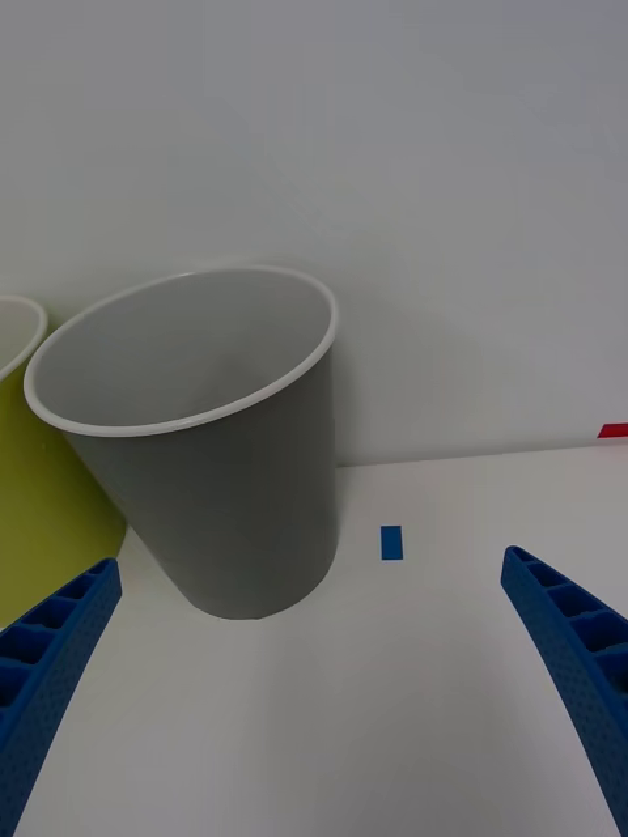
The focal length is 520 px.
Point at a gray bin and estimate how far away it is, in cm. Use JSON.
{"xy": [216, 425], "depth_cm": 27.0}
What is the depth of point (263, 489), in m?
0.325
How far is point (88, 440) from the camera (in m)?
0.278
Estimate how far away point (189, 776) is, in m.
0.341
